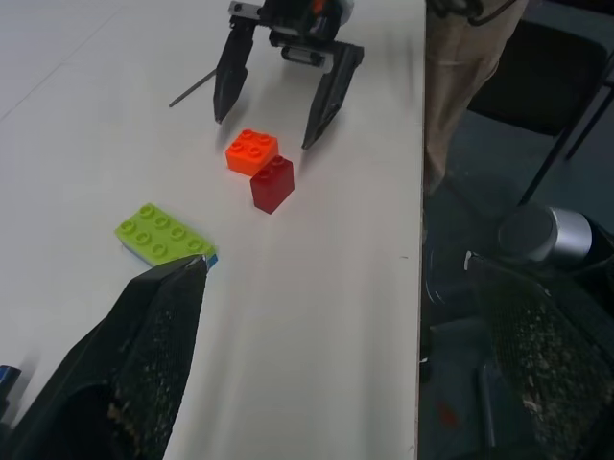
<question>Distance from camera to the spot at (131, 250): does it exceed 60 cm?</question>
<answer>No.</answer>
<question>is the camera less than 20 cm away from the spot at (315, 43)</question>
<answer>No.</answer>
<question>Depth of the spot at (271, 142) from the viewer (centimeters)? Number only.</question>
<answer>29.6</answer>
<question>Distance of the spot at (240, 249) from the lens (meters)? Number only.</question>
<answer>0.271</answer>
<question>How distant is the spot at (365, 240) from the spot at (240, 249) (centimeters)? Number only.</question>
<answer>9.0</answer>
